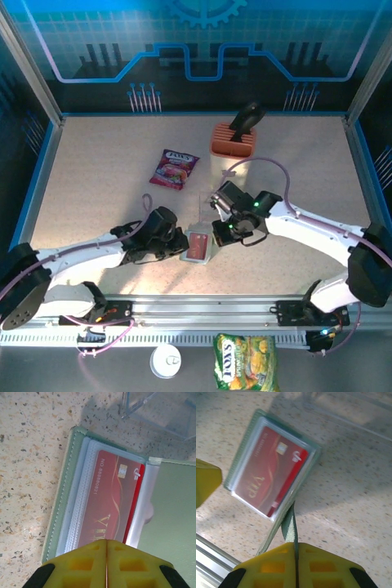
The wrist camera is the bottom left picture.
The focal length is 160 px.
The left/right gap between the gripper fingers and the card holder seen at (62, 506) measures 3 cm left.
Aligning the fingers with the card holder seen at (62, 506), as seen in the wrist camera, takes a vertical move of 1 cm up.
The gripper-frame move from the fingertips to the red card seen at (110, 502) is 0 cm right, 0 cm up and 5 cm forward.
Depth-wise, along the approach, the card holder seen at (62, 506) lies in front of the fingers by 3 cm.
